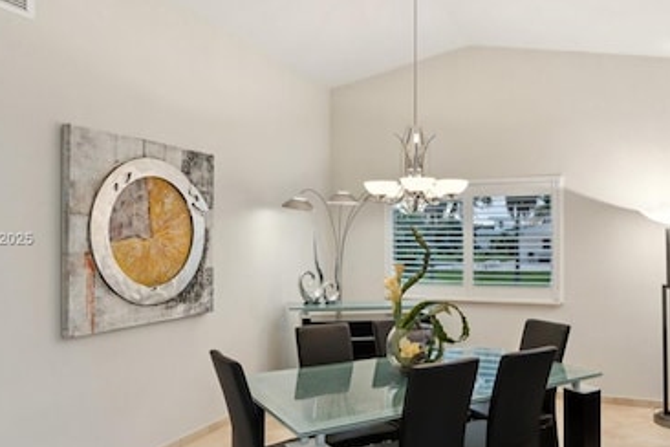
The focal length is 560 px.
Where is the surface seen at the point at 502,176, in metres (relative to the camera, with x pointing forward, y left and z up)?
(5.31, -1.62, 0.45)

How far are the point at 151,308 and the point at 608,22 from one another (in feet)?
12.6

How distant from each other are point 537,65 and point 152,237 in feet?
12.2

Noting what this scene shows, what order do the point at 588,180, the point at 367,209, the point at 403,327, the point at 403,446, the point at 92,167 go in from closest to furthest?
the point at 403,446 < the point at 403,327 < the point at 92,167 < the point at 588,180 < the point at 367,209

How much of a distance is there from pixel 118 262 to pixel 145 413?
3.35 ft

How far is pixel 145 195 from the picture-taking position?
3.74 m

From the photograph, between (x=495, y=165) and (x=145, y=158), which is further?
(x=495, y=165)

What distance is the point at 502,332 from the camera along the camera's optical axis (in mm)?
5233

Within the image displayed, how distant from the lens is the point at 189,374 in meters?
4.13

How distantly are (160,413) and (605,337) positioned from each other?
12.2 ft

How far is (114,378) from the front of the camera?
3554mm

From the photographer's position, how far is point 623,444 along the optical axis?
3836mm

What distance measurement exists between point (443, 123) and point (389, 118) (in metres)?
0.59

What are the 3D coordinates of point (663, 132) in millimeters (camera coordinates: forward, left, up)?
(4672, -2854, 784)

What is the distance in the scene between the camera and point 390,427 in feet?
10.3

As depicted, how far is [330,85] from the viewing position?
19.9ft

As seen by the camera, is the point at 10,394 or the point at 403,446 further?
the point at 10,394

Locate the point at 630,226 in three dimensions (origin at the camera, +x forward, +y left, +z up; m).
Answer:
(4.79, -2.63, -0.03)

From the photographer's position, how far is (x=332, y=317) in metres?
5.56

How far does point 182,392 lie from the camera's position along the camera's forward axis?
4.06m

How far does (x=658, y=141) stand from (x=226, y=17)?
147 inches

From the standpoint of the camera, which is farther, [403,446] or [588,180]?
[588,180]

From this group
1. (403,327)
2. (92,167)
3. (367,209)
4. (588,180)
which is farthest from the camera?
(367,209)
